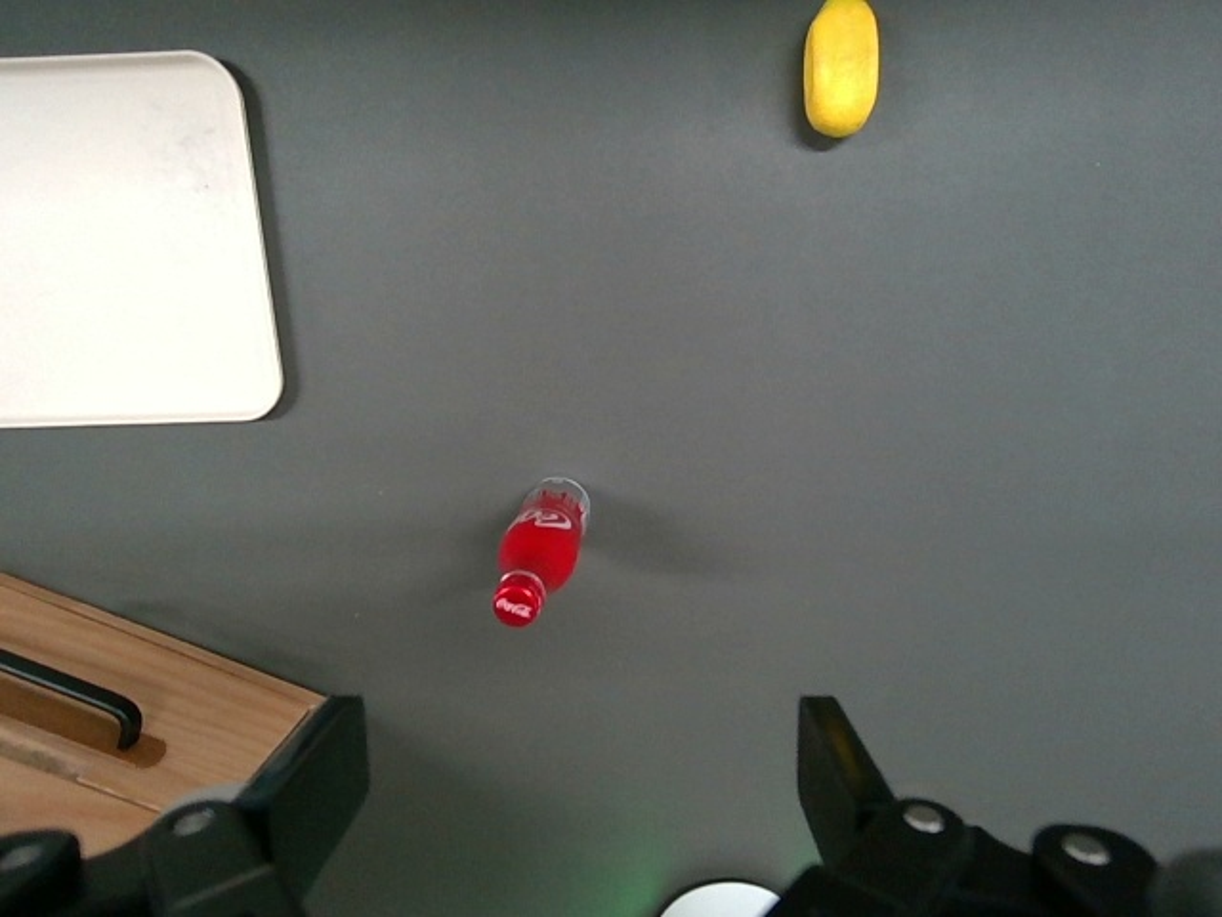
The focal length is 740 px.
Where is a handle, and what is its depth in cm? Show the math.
Location: (20, 667)
Endpoints: (16, 653), (140, 734)
Size in the image = √((140 − 16)² + (734 − 653)²) = 148 px
True size ≈ 10.8 cm
Depth = focal length × true size ÷ size in the image = 740 × 10.8 ÷ 148 = 54.0 cm
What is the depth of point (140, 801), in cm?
49.0
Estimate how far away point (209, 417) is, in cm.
59.3
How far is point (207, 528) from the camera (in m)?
0.615
